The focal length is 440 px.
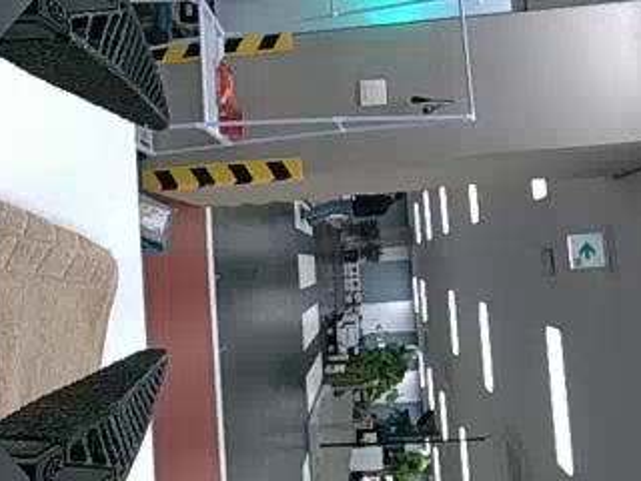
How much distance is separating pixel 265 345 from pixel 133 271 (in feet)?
13.342

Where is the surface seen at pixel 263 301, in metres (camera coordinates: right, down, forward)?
(-0.584, 0.632, 4.525)

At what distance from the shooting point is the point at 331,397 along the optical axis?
27.183 ft

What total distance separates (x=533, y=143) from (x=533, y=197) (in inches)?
91.65

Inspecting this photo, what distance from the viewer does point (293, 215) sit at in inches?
262.98

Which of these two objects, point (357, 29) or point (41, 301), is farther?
point (357, 29)

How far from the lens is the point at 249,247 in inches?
164.45

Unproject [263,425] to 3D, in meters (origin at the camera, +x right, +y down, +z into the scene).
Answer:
(-0.538, 1.762, 4.145)

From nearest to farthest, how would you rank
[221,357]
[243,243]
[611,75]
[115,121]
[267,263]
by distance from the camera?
[115,121], [611,75], [221,357], [243,243], [267,263]

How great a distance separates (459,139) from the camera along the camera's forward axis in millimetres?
1983

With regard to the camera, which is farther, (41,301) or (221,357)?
(221,357)

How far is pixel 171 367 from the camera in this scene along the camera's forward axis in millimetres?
2433

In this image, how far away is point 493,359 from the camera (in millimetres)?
5817

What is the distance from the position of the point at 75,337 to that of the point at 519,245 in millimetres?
4726

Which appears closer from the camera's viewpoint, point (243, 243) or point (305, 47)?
point (305, 47)

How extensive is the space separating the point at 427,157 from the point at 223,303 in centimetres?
205.4

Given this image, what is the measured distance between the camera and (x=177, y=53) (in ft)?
7.087

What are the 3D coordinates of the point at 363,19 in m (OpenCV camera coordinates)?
(0.210, -1.072, 2.077)

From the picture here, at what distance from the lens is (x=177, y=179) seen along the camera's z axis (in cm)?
216.1

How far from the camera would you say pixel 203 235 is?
3.017m

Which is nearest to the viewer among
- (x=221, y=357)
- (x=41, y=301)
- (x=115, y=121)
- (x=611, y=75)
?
(x=41, y=301)

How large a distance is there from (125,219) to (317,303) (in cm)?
787.2

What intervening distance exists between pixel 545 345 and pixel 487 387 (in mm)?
2470
